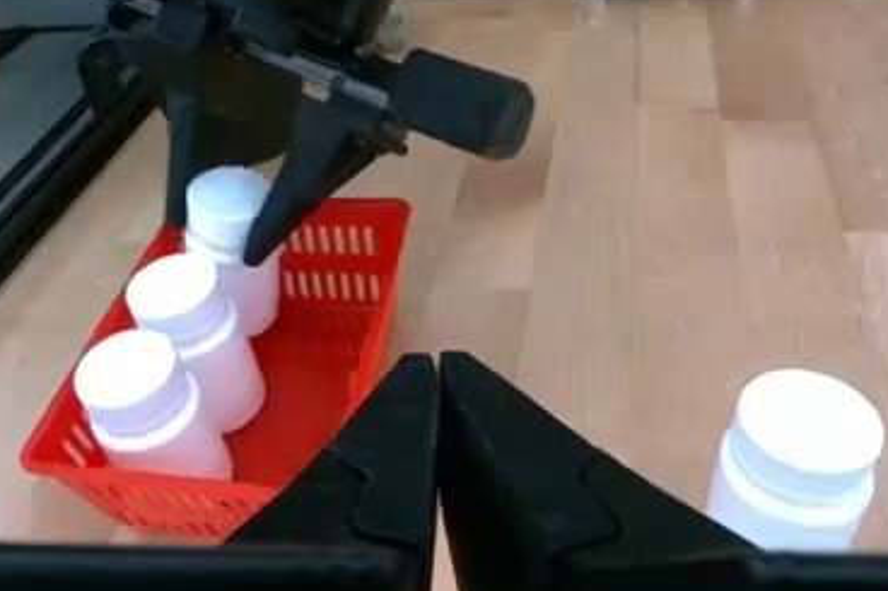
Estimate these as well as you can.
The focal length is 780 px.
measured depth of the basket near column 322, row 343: 360mm
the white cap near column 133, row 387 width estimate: 33mm
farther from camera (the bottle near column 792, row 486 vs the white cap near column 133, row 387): the white cap
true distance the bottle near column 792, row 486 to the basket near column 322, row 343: 201mm
